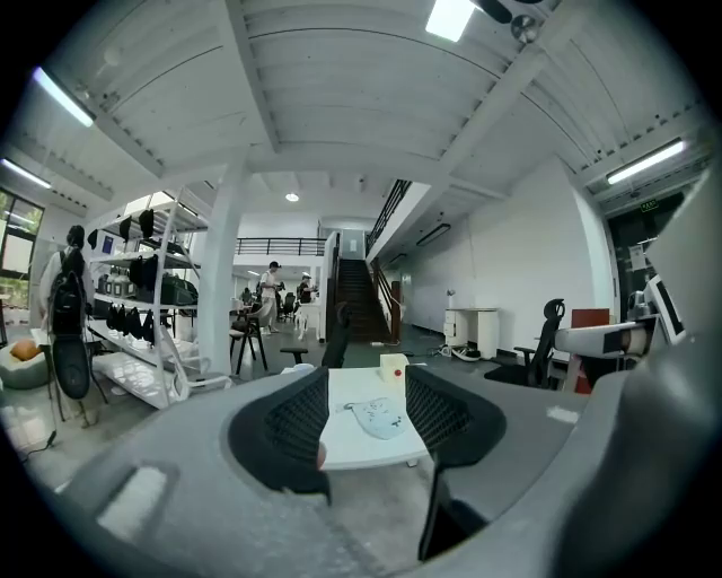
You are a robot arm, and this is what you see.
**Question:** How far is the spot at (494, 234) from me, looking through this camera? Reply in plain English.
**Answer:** It's 2.40 m away.

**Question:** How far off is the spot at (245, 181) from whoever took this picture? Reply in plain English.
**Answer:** Depth: 1.51 m.

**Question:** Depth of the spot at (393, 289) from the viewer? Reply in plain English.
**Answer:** I'd estimate 3.60 m.

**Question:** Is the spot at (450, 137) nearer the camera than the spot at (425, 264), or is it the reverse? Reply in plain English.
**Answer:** That's the spot at (450, 137).

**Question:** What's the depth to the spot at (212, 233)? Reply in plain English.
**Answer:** The spot at (212, 233) sits about 1.29 m away.

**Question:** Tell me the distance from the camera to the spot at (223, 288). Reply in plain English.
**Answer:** Depth: 1.38 m.

